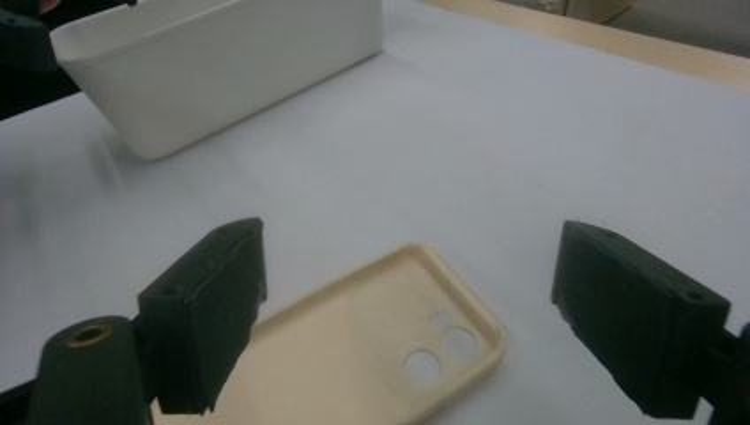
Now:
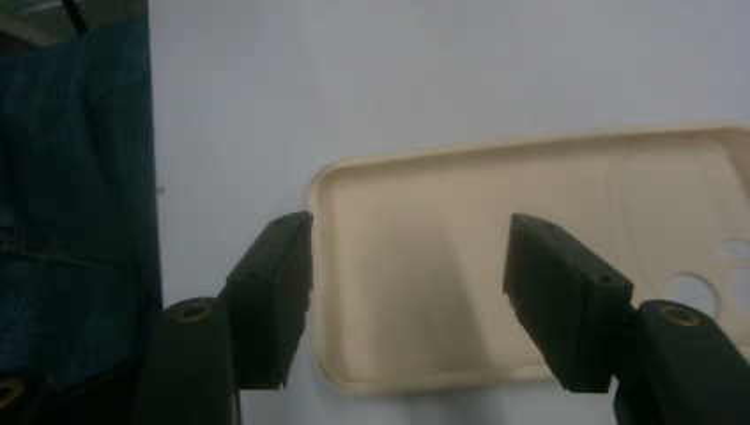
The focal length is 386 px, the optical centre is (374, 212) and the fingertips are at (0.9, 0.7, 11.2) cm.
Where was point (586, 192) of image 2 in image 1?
[335, 325]
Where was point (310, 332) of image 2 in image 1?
out of view
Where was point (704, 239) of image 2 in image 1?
[420, 322]
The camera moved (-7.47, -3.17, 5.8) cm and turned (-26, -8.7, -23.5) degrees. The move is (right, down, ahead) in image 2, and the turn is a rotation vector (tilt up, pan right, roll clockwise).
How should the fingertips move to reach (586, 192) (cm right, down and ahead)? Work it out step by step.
Same point in image 1: (335, 325)
Lens distortion: small
With the camera's turn undone = (335, 325) rotated by (26, 8.7, 23.5) degrees = (388, 138)
Shift in x = 388 − 586 = -198 px
Pixels from centre = 388 − 374 = 14 px
Depth = (focal length × move right − pixels from centre × move ahead) ÷ shift = (386 × (-7.47) − 14 × 5.8) ÷ (-198) = (-2883.42 − 81.2) ÷ (-198) = -2964.62 ÷ (-198) = 15.0 cm
Right of the camera = (x − centre x) × depth ÷ focal length = (586 − 374) × 15.0 ÷ 386 = 8.2 cm
Down from the camera = (y − centre y) × depth ÷ focal length = (192 − 212) × 15.0 ÷ 386 = -0.8 cm
From the fingertips = (right, down, depth) − fingertips = (8.2, -0.8, 15.0) − (0.9, 0.7, 11.2) = (7.3, -1.5, 3.8) cm
Would closing now pinch that exact spot? no
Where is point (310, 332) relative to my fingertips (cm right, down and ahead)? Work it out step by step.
Same point in image 1: out of view, so can't triangulate
Depth ≈ 13.7 cm
Right of the camera = (x − centre x) × depth ÷ focal length = (310 − 374) × 13.7 ÷ 386 = -2.3 cm
Down from the camera = (y − centre y) × depth ÷ focal length = (332 − 212) × 13.7 ÷ 386 = 4.3 cm
From the fingertips = (right, down, depth) − fingertips = (-2.3, 4.3, 13.7) − (0.9, 0.7, 11.2) = (-3.2, 3.6, 2.5) cm
Would closing now pinch that exact spot? no
